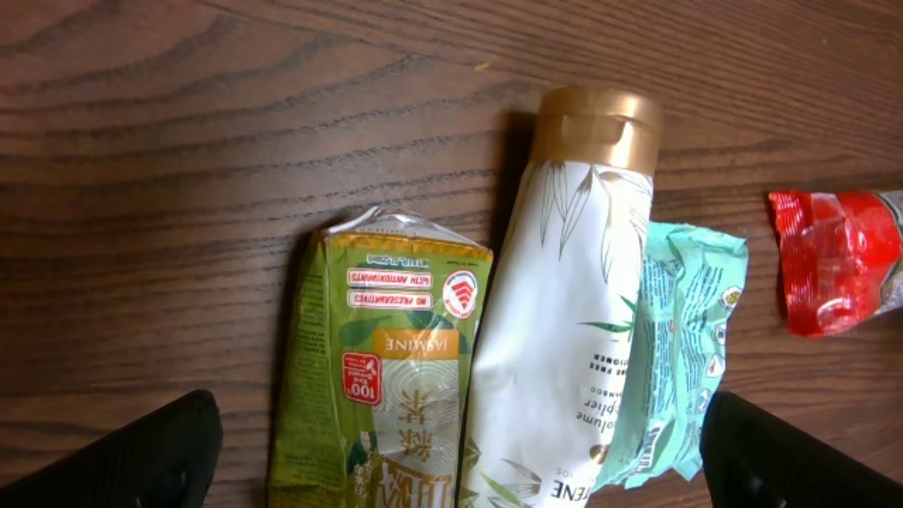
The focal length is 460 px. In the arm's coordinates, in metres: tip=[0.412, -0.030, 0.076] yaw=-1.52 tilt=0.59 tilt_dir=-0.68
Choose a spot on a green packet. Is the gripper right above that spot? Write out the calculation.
Green packet: pixel (694, 263)
Going straight down, the gripper lands at: (393, 368)
Offset right in the image: about 0.145 m
Offset up in the image: about 0.028 m
Image right, in the arm's axes = (cos(yaw), sin(yaw)) = (cos(-1.52), sin(-1.52)) = (0.051, -0.999)
Image up, in the arm's axes = (-sin(yaw), cos(yaw)) = (0.999, 0.051)
Move = offset right * image right + offset up * image up = 0.145 * (0.051, -0.999) + 0.028 * (0.999, 0.051) = (0.035, -0.143) m
Target = tip + move = (0.412, -0.030) + (0.035, -0.143) = (0.447, -0.173) m
Distance to move = sqrt(0.035^2 + (-0.143)^2) = 0.147 m
Lined up (within 0.02 m)? 0.147 >= 0.02, so no
